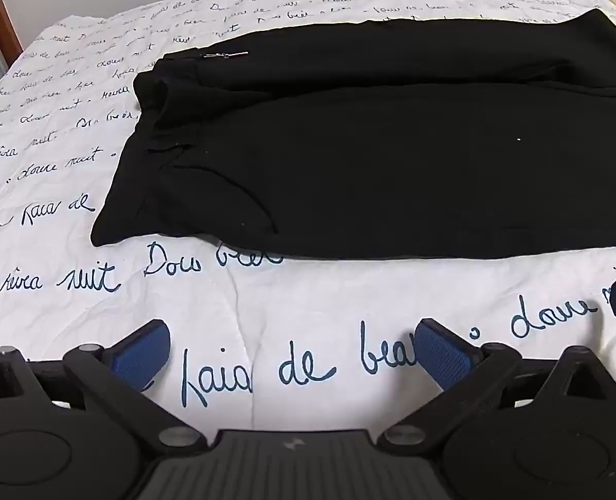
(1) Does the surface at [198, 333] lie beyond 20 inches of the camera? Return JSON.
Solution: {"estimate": false}
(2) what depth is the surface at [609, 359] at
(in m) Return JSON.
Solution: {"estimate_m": 0.138}
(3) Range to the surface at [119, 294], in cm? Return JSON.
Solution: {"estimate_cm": 18.7}
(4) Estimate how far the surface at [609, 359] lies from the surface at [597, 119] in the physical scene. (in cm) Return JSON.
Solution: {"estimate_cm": 22.5}
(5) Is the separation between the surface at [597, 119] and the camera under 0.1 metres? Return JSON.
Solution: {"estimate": false}
